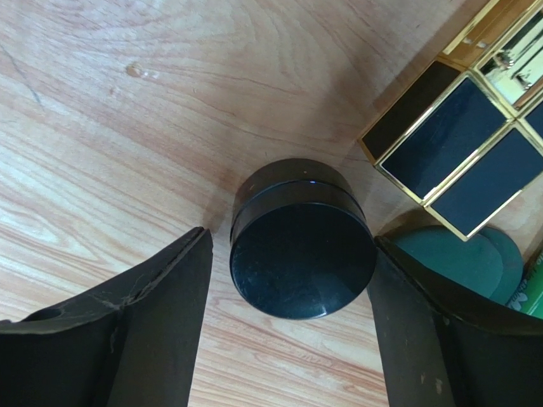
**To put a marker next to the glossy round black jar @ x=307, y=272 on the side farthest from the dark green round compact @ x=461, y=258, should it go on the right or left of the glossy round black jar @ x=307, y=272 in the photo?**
left

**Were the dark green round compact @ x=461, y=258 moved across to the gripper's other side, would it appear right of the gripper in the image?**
no

